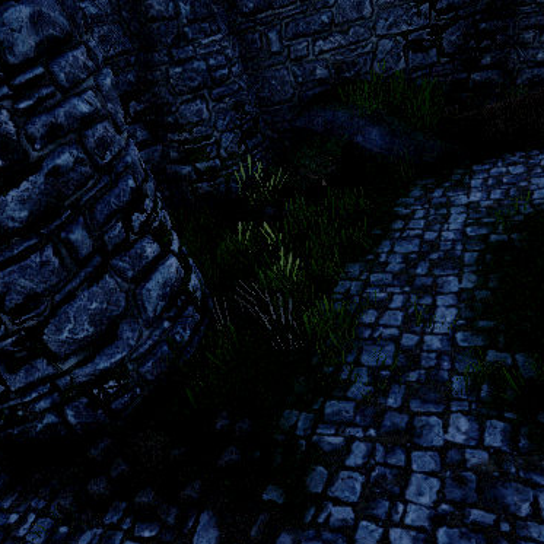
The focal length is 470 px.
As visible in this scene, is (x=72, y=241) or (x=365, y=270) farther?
(x=365, y=270)

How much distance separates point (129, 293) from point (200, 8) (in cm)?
685

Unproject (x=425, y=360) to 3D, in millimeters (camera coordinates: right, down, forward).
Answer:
(1840, 1096, 5555)

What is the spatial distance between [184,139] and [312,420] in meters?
7.58

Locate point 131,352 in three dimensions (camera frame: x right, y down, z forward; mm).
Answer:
(-1809, 1058, 5891)

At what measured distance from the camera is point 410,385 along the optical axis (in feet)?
17.2

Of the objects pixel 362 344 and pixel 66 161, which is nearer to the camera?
pixel 66 161

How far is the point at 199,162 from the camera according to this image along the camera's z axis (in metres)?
10.8

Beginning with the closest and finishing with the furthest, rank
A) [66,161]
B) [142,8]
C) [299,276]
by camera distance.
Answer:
[66,161] → [299,276] → [142,8]

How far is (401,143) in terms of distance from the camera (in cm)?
1120

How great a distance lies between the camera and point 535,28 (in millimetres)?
11563

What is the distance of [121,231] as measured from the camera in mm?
5980

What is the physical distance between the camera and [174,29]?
10109mm

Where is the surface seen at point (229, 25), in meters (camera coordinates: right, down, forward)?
(-0.91, -5.08, 10.90)

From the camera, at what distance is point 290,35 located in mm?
11692

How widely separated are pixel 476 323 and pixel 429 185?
4.55m

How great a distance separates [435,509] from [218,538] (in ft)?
6.46

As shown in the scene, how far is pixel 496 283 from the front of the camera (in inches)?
260

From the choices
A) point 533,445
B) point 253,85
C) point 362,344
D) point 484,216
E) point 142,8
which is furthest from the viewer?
point 253,85

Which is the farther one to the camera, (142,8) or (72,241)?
(142,8)

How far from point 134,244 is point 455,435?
4.47 metres

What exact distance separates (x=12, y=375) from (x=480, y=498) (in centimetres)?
500

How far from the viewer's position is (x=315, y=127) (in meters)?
12.1
